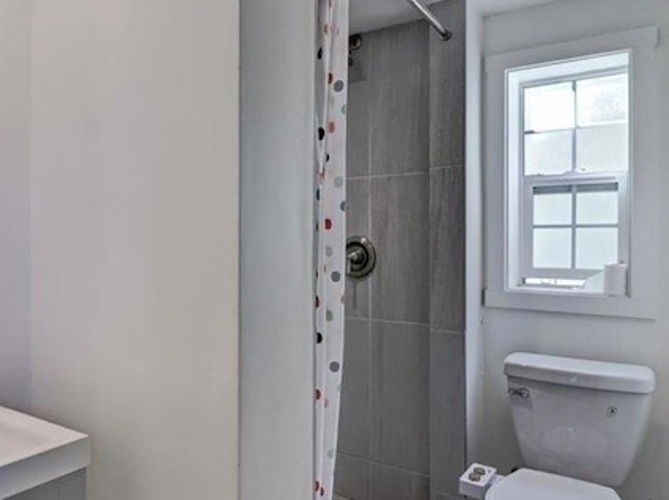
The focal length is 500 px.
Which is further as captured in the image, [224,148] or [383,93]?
[383,93]

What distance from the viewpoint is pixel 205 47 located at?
2.98ft

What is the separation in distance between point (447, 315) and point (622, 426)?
27.3 inches

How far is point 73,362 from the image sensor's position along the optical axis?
1.10 meters

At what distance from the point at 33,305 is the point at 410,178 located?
5.14 feet

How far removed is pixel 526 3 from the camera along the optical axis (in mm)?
2150

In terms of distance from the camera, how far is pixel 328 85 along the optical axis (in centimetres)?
118

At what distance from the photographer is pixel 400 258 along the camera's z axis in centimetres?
224

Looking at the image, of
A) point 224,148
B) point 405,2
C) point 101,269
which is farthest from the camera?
point 405,2

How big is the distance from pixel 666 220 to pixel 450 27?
3.63ft

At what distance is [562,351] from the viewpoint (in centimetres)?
208

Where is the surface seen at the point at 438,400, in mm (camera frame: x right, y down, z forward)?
(424, 628, 2097)

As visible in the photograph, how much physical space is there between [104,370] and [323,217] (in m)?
0.60

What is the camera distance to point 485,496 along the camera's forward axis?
1.70m

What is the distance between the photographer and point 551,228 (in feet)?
7.29

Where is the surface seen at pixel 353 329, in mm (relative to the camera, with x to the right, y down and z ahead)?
(81, 372, 2313)

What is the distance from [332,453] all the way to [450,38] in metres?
1.71

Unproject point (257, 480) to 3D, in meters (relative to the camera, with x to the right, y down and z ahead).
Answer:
(-0.14, 0.42, 0.89)

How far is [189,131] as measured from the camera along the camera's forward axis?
924mm

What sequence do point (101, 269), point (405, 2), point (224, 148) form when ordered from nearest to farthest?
point (224, 148) < point (101, 269) < point (405, 2)

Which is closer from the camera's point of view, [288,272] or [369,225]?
[288,272]

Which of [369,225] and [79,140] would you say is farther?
[369,225]

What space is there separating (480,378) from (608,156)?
3.42 ft
